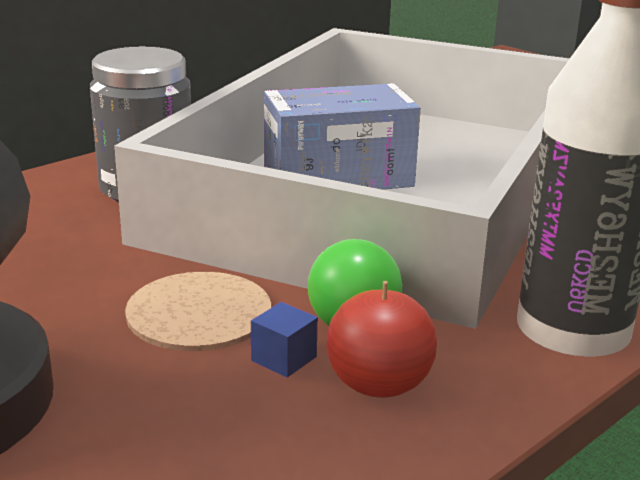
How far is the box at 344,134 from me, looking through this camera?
Roughly 0.723 meters from the viewpoint.
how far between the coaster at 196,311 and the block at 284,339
approx 0.087 meters
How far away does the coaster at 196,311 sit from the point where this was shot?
It's roughly 0.573 meters from the lens.
